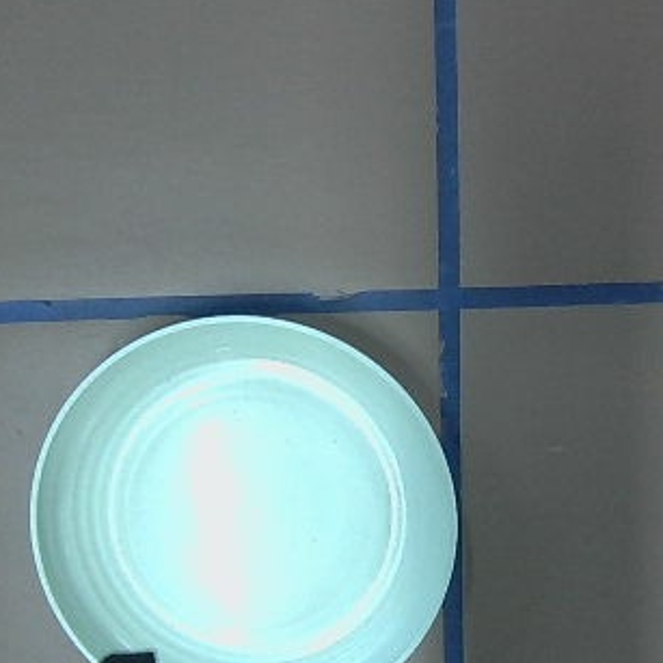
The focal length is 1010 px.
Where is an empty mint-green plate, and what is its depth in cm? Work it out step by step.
Position in the image: (247, 519)
Edge pixels: (31, 521), (456, 521)
Size in pixels = 456 - 31 = 425 px
Real size ~ 19.9 cm
Distance from the camera = focal length * real size / size in pixels = 1010 * 19.9 / 425 = 47.3 cm
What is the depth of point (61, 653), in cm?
51.0
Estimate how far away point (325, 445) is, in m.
0.48
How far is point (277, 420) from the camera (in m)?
0.48
